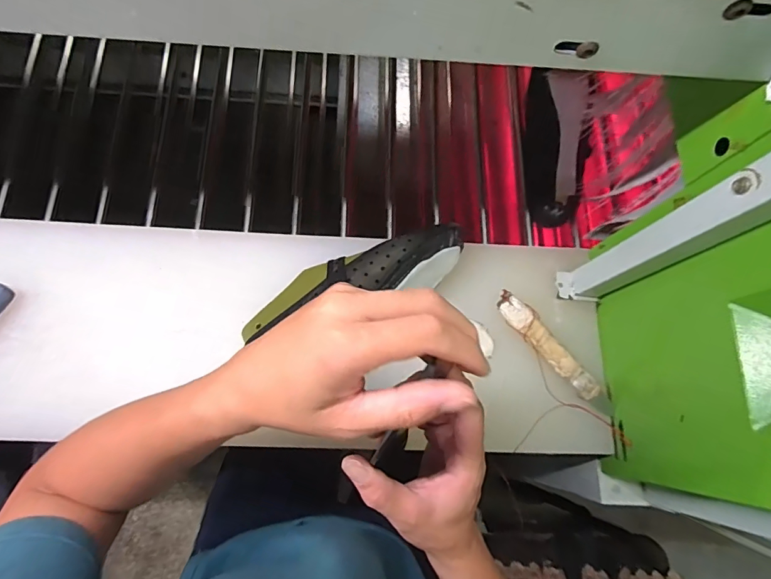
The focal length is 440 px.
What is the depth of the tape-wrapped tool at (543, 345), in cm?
49.4
